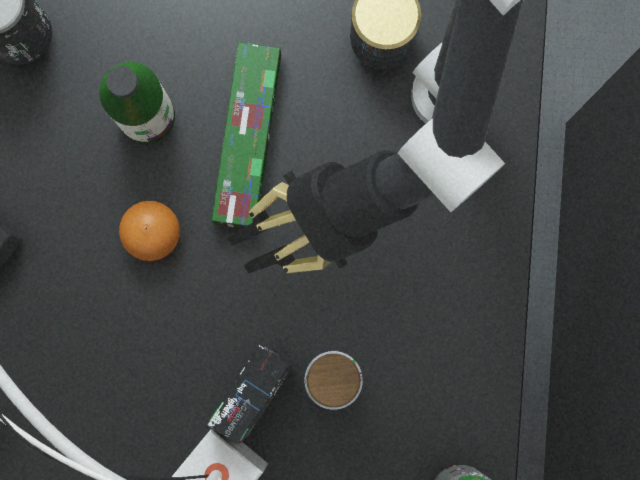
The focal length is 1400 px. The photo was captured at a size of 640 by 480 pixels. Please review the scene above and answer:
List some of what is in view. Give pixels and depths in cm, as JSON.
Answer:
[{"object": "bottle", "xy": [137, 102], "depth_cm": 142.6}]

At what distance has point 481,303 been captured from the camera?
1.568m

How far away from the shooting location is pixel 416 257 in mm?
1573

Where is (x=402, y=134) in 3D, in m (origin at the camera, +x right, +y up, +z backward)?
(0.093, 0.119, -1.586)

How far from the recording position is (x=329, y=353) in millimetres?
1459

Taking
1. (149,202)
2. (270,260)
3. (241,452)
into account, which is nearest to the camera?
(270,260)

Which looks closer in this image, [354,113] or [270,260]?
[270,260]

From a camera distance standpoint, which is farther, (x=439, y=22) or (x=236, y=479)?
(x=439, y=22)

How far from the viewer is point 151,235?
1.517 m

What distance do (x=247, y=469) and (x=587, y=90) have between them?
130.8 centimetres

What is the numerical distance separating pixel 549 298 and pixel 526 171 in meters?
0.917

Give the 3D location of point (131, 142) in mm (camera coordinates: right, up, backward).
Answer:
(-213, 110, -1587)

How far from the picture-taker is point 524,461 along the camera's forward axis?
2.439m

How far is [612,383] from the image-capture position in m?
1.910

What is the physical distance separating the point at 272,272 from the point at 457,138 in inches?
19.85

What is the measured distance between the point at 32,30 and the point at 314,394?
493mm

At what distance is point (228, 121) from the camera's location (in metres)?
1.549

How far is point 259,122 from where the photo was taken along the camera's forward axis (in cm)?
154.8
